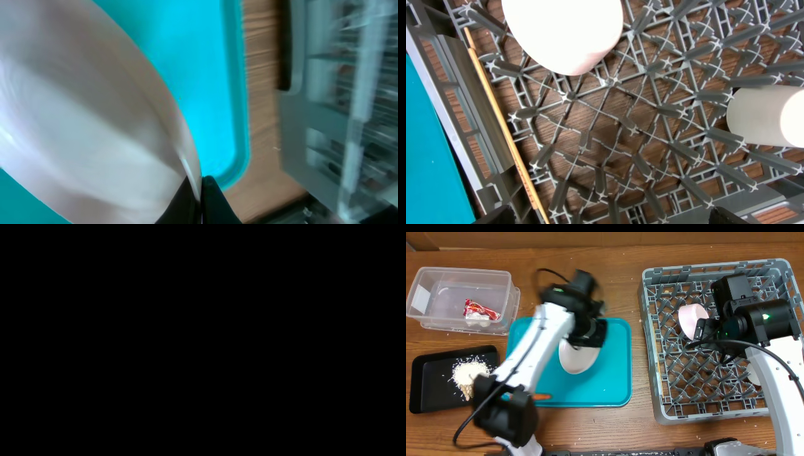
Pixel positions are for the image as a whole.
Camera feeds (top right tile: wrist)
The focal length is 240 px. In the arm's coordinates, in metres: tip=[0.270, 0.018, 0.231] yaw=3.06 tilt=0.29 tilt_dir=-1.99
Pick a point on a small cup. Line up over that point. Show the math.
Small cup: pixel (782, 117)
Where the gripper would land: (595, 129)
Offset right in the image: about 0.173 m
Offset up in the image: about 0.027 m
Image right, in the arm's axes = (cos(yaw), sin(yaw)) = (cos(3.06), sin(3.06)) = (-0.997, 0.082)
Image up, in the arm's axes = (-sin(yaw), cos(yaw)) = (-0.082, -0.997)
Move = offset right * image right + offset up * image up = 0.173 * (-0.997, 0.082) + 0.027 * (-0.082, -0.997) = (-0.175, -0.013) m
New position = tip + move = (0.270, 0.018) + (-0.175, -0.013) = (0.095, 0.005) m
Distance to move = sqrt((-0.175)^2 + (-0.013)^2) = 0.175 m
Lined up already (within 0.02 m)? 0.175 >= 0.02, so no
